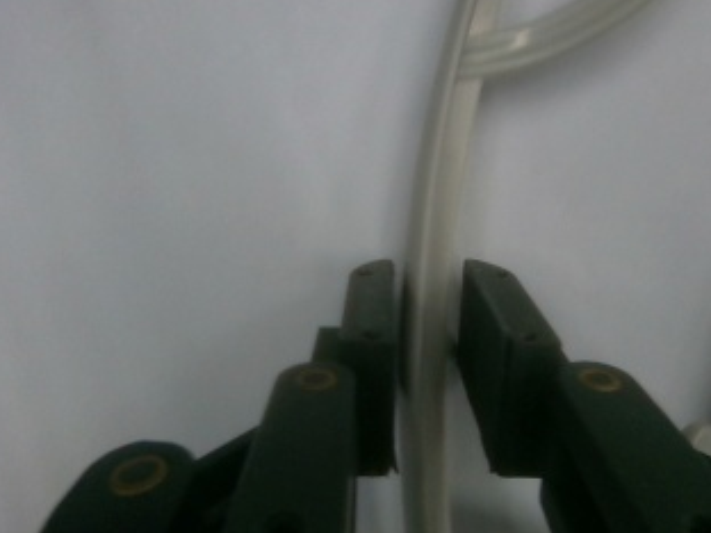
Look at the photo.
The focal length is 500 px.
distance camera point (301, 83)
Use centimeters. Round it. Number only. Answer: 12
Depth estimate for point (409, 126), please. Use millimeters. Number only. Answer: 117
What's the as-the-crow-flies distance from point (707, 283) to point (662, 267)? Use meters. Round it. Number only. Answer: 0.01
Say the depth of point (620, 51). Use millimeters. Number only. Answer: 116
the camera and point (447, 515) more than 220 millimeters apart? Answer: nope
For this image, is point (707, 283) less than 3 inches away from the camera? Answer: nope
